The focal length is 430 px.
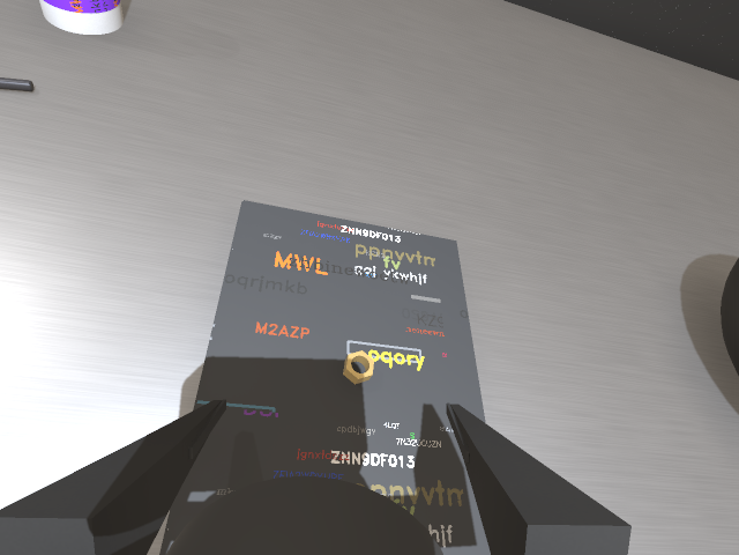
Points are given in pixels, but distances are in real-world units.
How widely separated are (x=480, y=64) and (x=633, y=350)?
13.10 inches

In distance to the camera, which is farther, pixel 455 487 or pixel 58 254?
pixel 58 254

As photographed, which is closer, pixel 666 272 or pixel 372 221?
pixel 372 221

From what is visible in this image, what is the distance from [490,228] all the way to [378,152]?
0.101m

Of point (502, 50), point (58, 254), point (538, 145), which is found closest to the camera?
point (58, 254)

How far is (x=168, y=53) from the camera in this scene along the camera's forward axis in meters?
0.326

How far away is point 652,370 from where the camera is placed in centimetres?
27.9

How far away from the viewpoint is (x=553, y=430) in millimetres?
233

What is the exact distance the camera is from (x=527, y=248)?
313mm

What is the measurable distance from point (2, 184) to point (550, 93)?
481 millimetres

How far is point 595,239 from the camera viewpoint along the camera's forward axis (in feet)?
1.120

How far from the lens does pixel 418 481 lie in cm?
18.7

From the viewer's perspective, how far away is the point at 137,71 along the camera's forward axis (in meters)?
0.305

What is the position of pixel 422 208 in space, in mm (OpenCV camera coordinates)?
(37, -48, 306)

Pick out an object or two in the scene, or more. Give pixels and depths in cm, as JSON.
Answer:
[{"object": "book", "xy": [300, 387], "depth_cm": 19.6}, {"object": "nut", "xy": [364, 361], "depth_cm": 20.9}]

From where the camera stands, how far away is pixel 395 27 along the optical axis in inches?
17.99

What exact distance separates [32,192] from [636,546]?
1.155ft

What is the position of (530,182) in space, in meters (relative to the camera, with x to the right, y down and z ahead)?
(0.134, -0.079, 0.362)
